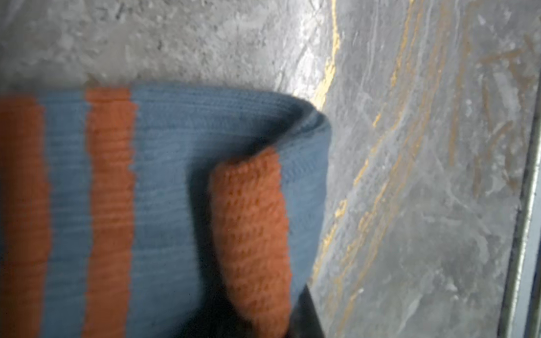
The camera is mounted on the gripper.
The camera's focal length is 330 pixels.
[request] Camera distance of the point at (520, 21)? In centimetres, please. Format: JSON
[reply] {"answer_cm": 11.0}
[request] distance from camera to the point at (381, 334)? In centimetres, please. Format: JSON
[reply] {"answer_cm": 12.5}
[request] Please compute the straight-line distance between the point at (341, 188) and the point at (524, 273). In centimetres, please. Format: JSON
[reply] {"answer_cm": 9.3}
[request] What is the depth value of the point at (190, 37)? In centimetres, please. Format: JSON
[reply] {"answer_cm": 8.1}
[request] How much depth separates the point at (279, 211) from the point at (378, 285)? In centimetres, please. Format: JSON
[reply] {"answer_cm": 4.2}
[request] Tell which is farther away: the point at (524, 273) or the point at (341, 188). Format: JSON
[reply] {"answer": "point at (524, 273)"}
